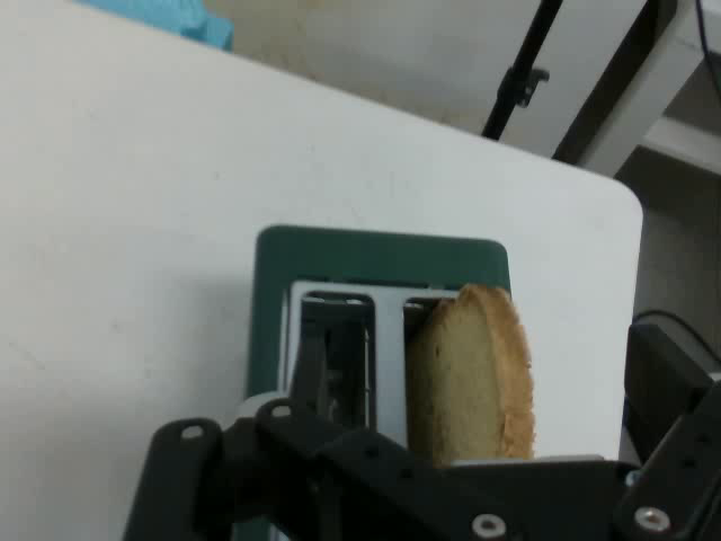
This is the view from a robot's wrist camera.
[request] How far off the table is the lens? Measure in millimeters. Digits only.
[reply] 449
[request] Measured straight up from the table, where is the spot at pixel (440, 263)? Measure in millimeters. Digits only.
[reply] 162
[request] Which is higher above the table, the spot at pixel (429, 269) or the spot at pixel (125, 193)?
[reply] spot at pixel (429, 269)
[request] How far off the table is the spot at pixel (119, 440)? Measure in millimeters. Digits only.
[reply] 0
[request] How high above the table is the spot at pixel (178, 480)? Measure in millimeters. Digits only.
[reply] 329
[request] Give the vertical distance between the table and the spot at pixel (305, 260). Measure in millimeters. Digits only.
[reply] 160
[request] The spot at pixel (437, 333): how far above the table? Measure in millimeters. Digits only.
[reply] 154
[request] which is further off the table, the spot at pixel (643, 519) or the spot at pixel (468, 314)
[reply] spot at pixel (643, 519)
